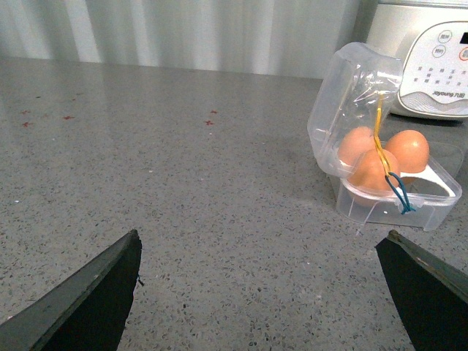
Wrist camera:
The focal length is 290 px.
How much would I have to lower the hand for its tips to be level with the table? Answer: 9.6 centimetres
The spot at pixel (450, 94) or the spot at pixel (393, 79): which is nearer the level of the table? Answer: the spot at pixel (450, 94)
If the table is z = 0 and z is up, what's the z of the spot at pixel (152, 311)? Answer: 0.0 centimetres
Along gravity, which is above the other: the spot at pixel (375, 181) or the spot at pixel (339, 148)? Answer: the spot at pixel (339, 148)
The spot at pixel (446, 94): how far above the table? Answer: 5.5 centimetres
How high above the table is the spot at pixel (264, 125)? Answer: 0.0 centimetres
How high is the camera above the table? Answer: 16.9 centimetres
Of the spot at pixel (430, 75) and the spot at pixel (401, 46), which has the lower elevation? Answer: the spot at pixel (430, 75)
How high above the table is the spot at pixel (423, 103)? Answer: 3.8 centimetres
